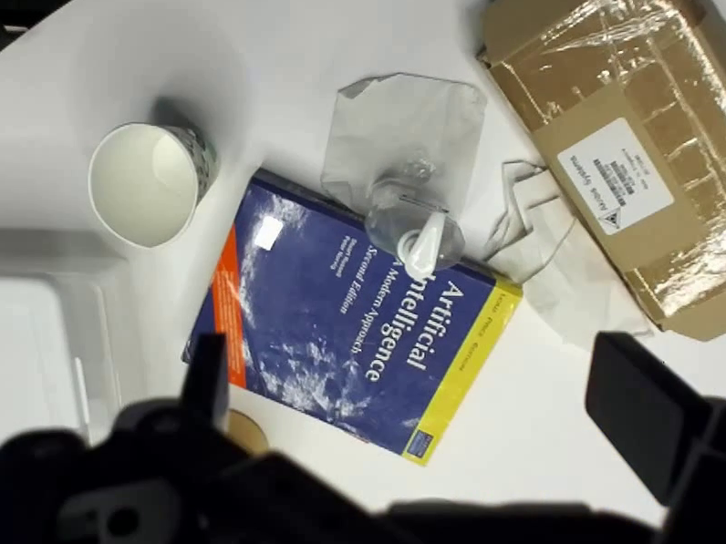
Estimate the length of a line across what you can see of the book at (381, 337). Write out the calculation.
Real size ≈ 23.8 cm
Edge pixels: (218, 264), (474, 378)
Size in the image = sqrt((474 - 218)^2 + (378 - 264)^2) = 280 px
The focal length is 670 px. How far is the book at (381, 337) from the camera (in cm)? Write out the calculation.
Distance from the camera = focal length * real size / size in the image = 670 * 23.8 / 280 = 57.0 cm
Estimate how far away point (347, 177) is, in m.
0.58
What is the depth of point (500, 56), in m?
0.48
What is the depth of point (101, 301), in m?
0.53
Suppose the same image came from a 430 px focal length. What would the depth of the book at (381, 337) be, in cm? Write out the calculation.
Distance from the camera = focal length * real size / size in the image = 430 * 23.8 / 280 = 36.5 cm
